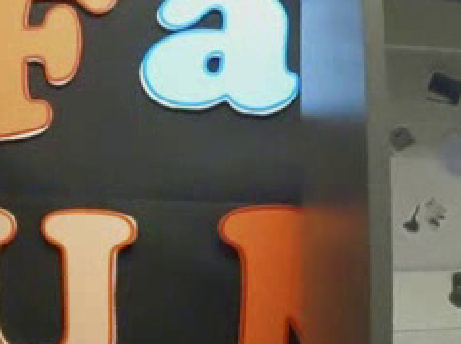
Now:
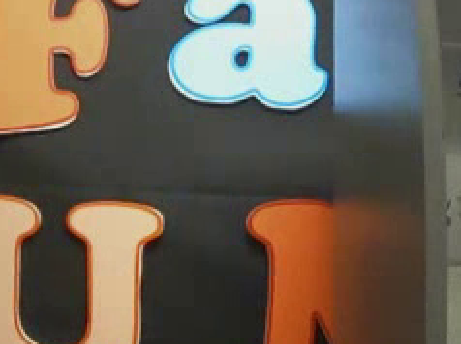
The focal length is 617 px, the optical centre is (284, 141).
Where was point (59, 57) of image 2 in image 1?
[32, 65]
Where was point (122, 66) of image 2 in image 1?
[95, 74]
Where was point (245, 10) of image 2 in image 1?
[216, 15]
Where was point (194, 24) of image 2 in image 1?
[166, 30]
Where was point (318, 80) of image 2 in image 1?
[289, 84]
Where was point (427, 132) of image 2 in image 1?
[371, 138]
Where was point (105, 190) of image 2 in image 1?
[79, 197]
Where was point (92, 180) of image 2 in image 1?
[66, 187]
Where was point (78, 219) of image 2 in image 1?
[52, 226]
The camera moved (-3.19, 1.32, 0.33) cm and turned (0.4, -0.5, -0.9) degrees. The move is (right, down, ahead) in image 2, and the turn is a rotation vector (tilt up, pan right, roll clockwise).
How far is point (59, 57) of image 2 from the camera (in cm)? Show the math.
Same point in image 1: (32, 65)
Lens distortion: too large to triangulate
Depth by eye: about 81.6 cm
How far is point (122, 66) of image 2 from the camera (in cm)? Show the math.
Same point in image 1: (95, 74)
Lens distortion: too large to triangulate
Depth by eye: about 81.9 cm
